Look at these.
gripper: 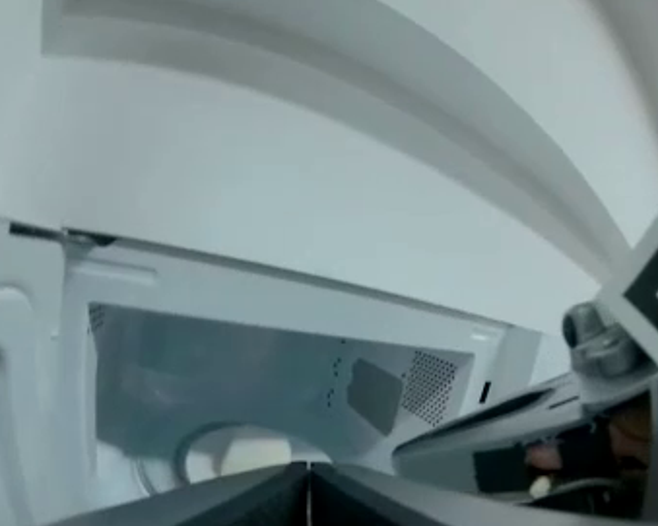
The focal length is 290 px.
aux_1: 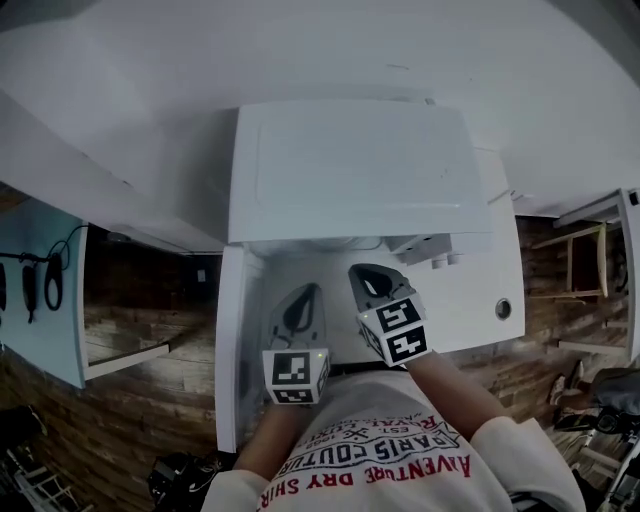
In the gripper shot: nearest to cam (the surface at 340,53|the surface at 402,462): surface at 402,462
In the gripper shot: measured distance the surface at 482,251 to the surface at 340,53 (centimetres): 56.9
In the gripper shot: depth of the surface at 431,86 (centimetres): 59.1
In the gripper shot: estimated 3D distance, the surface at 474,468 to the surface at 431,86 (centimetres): 69.9
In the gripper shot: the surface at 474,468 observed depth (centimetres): 9.7
